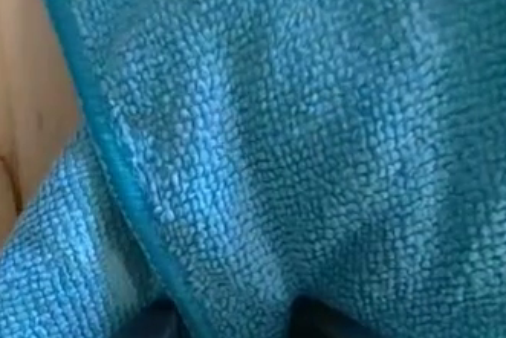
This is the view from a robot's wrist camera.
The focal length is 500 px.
For a straight-on approach to the blue towel seen at (375, 139), shift the end effector 0.022 metres to the right and 0.040 metres up.
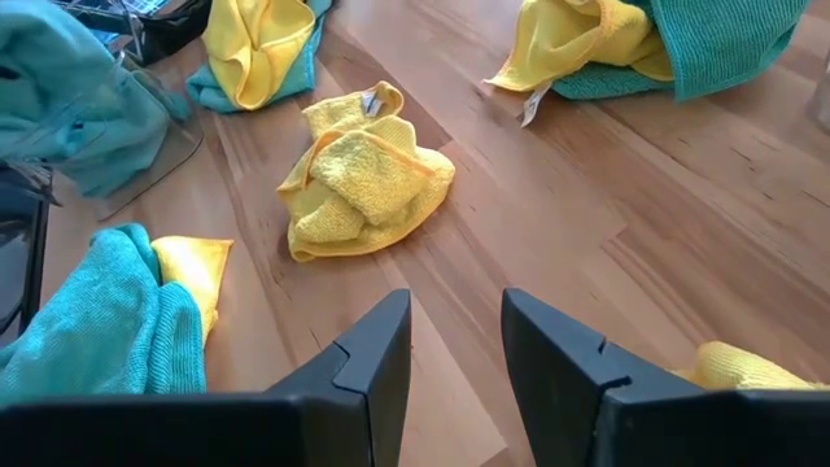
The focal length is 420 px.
For a straight-on approach to the small yellow cloth seen at (575, 33), shift the end effector 0.088 metres to the right and 0.083 metres up.
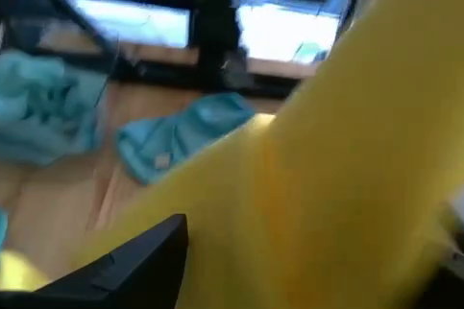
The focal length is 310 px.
For a straight-on approach to the blue towel seen at (35, 95), shift the end effector 0.296 metres to the left and 0.008 metres up.
